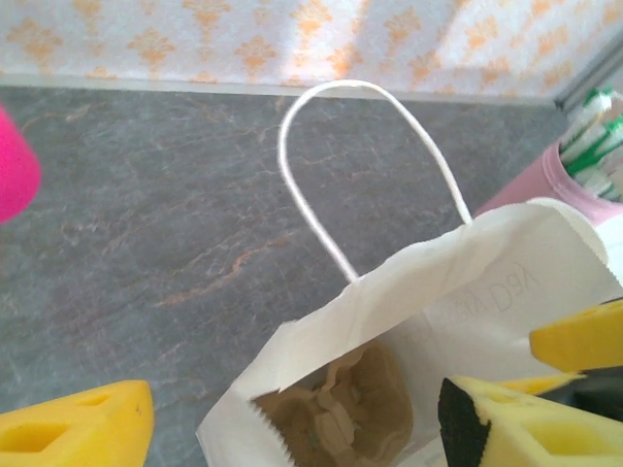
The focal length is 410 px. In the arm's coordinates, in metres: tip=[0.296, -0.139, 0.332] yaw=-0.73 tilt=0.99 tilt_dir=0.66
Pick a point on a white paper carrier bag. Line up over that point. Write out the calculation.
White paper carrier bag: at (454, 303)
Going straight down, the gripper lands at: (206, 456)
Gap right in the image ≈ 0.173 m
Gap up in the image ≈ 0.102 m
Image right, in the arm's axes = (cos(yaw), sin(yaw)) = (cos(-0.73), sin(-0.73)) = (0.745, -0.667)
Image up, in the arm's axes = (-sin(yaw), cos(yaw)) = (0.667, 0.745)
Move = gap right × image right + gap up × image up = 0.173 × (0.745, -0.667) + 0.102 × (0.667, 0.745) = (0.197, -0.039) m
Goal = tip + move = (0.296, -0.139) + (0.197, -0.039) = (0.493, -0.178) m
Distance to move = √(0.197² + (-0.039)²) = 0.201 m
Lined up to begin with (within 0.02 m)? 0.201 ≥ 0.02, so no
